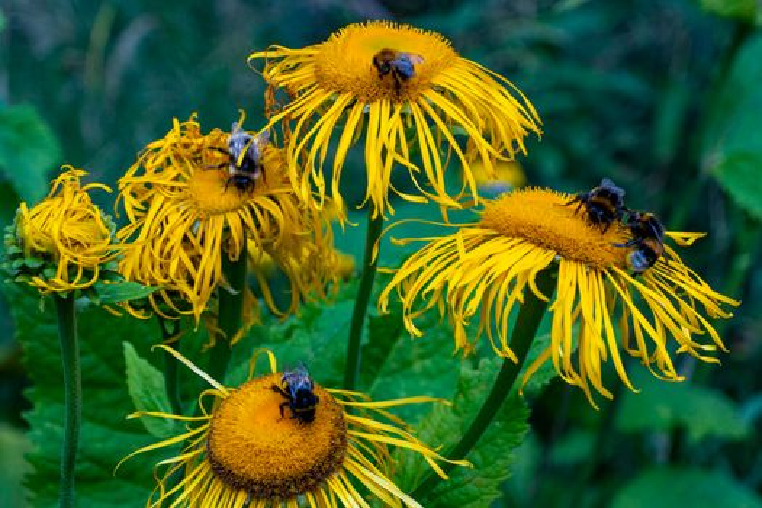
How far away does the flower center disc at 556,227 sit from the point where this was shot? Approx. 428 millimeters.
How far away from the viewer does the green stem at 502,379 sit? Approx. 424 millimeters.
